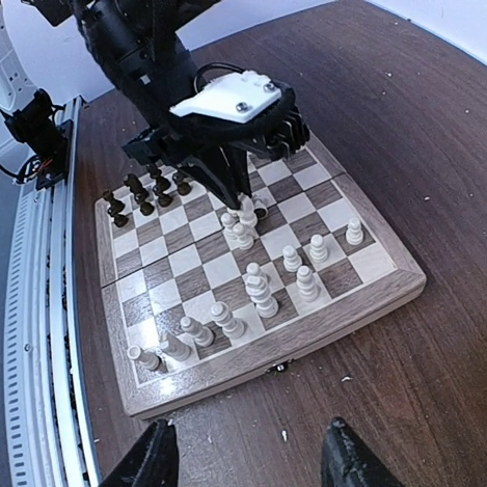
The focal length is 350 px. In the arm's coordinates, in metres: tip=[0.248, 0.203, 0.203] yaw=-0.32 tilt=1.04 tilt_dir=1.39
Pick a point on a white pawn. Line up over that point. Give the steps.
White pawn: at (233, 327)
Where the gripper would land: (303, 451)
Error right in the image ~ -0.049 m
Error up in the image ~ 0.102 m
Image right, in the arm's axes = (cos(yaw), sin(yaw)) = (cos(-0.32), sin(-0.32)) = (0.949, -0.315)
Image up, in the arm's axes = (-sin(yaw), cos(yaw)) = (0.315, 0.949)
Move = error right * image right + error up * image up = -0.049 * (0.949, -0.315) + 0.102 * (0.315, 0.949) = (-0.014, 0.112) m
Target = tip + move = (0.248, 0.203) + (-0.014, 0.112) = (0.234, 0.315) m
Distance to move = sqrt((-0.014)**2 + 0.112**2) = 0.113 m
Lined up already (within 0.02 m)? 0.113 >= 0.02, so no
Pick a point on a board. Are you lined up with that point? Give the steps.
Board: at (170, 264)
Where the gripper would land: (303, 451)
Error right in the image ~ -0.116 m
Error up in the image ~ 0.180 m
Image right, in the arm's axes = (cos(yaw), sin(yaw)) = (cos(-0.32), sin(-0.32)) = (0.949, -0.315)
Image up, in the arm's axes = (-sin(yaw), cos(yaw)) = (0.315, 0.949)
Move = error right * image right + error up * image up = -0.116 * (0.949, -0.315) + 0.180 * (0.315, 0.949) = (-0.053, 0.207) m
Target = tip + move = (0.248, 0.203) + (-0.053, 0.207) = (0.195, 0.410) m
Distance to move = sqrt((-0.053)**2 + 0.207**2) = 0.214 m
Lined up (within 0.02 m)? 0.214 >= 0.02, so no
